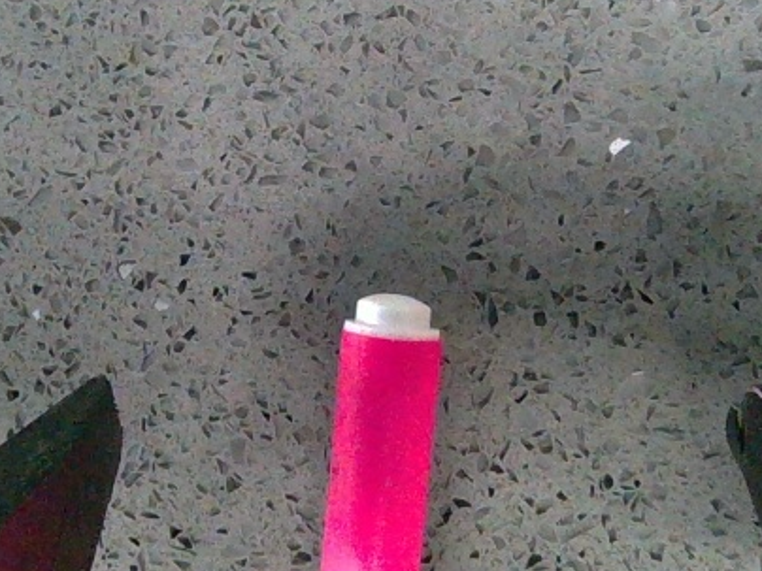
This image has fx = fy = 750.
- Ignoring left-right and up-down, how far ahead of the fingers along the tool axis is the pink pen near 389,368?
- 1.0 centimetres.
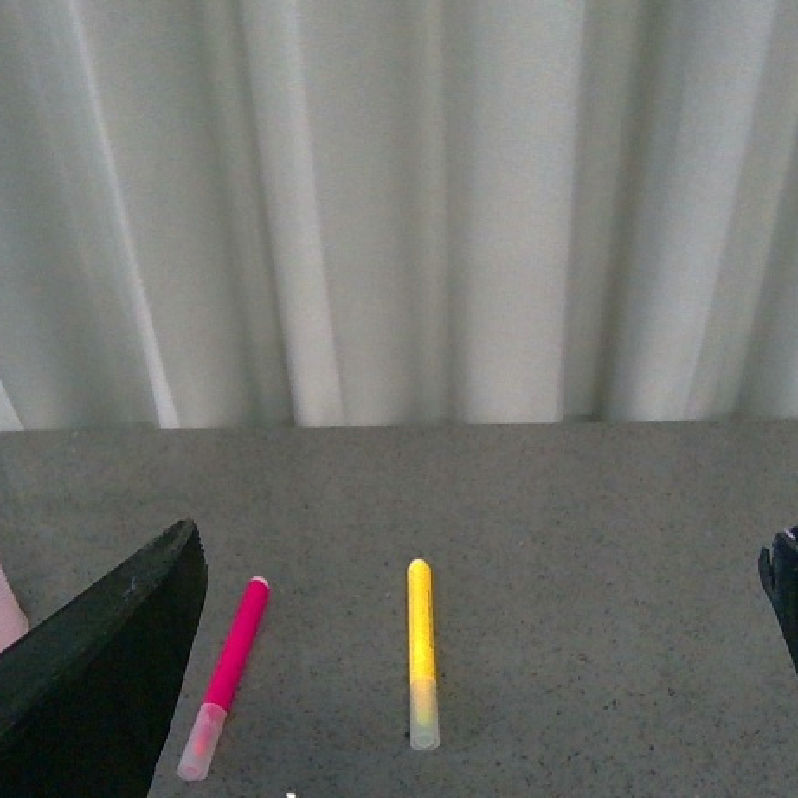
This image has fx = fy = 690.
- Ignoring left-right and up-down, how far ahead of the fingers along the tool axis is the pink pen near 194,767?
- 12.9 centimetres.
